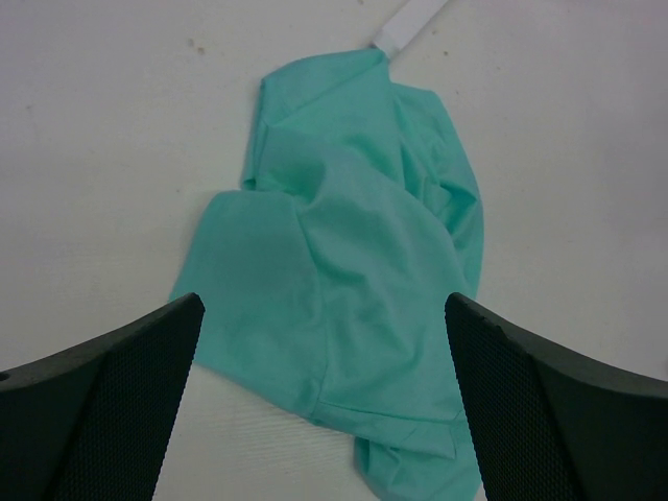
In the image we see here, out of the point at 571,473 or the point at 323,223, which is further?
the point at 323,223

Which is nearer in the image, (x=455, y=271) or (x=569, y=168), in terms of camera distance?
(x=455, y=271)

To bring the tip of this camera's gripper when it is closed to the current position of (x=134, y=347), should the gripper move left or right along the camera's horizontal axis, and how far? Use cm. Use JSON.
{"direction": "left", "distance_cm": 4.3}

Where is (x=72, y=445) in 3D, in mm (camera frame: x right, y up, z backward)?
(-53, -37, -79)

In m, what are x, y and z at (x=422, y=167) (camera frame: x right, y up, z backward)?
(0.074, 0.078, -0.370)

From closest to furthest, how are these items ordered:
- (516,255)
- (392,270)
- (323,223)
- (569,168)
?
1. (323,223)
2. (392,270)
3. (516,255)
4. (569,168)

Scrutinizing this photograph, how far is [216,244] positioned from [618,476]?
291mm

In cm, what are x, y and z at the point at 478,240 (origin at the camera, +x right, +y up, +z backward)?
(14.1, 1.3, -41.5)

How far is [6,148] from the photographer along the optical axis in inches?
11.87

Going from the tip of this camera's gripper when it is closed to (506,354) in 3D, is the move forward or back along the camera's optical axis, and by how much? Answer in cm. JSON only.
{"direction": "back", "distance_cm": 5.0}

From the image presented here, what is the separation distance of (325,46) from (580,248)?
36.0 cm

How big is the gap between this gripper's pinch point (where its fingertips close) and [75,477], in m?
0.084

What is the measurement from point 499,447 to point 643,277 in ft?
1.666

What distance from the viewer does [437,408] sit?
0.328 meters

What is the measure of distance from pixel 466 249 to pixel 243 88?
26.2 cm

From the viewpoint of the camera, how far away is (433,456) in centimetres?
34.6

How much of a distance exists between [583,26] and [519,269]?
36.6 cm

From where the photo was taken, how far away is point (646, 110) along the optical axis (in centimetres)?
54.8

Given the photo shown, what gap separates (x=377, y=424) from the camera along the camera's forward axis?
1.009 ft

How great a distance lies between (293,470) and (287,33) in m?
0.395

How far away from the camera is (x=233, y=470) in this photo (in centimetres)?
31.0

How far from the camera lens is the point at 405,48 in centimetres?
43.7

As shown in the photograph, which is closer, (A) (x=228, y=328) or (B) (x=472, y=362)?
(B) (x=472, y=362)

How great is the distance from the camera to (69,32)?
0.330 meters

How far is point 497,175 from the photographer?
1.459ft

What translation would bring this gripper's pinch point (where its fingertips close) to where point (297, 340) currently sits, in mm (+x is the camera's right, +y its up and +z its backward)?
(-25, -43, -168)

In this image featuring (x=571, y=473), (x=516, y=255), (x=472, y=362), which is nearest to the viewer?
(x=571, y=473)
